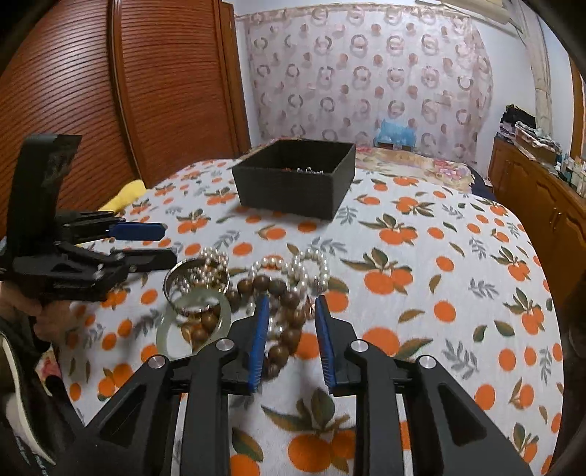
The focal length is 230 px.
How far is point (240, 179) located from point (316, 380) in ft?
0.762

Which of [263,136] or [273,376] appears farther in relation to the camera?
[263,136]

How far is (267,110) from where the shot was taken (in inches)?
79.43

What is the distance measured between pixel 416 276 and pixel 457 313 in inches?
2.02

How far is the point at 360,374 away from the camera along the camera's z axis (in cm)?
6.5

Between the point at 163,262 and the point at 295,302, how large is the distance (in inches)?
4.22

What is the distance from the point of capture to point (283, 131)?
6.946ft

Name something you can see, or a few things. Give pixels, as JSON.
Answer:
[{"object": "silver bangle", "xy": [193, 278]}, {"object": "wooden bead bracelet", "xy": [278, 289]}, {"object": "pale green bangle", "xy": [193, 322]}]

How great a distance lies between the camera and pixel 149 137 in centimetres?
77.2

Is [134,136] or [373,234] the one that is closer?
[373,234]

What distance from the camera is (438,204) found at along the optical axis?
26.1cm

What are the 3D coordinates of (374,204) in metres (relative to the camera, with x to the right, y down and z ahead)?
(0.105, -0.053, 0.269)

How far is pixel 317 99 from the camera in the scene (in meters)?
1.776

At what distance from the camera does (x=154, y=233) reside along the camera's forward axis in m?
0.197

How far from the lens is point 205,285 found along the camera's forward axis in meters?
0.181

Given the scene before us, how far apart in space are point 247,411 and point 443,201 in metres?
0.333

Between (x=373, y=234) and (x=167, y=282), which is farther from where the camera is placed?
(x=373, y=234)

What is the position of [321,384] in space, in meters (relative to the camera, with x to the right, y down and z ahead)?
(0.019, 0.087, 0.123)
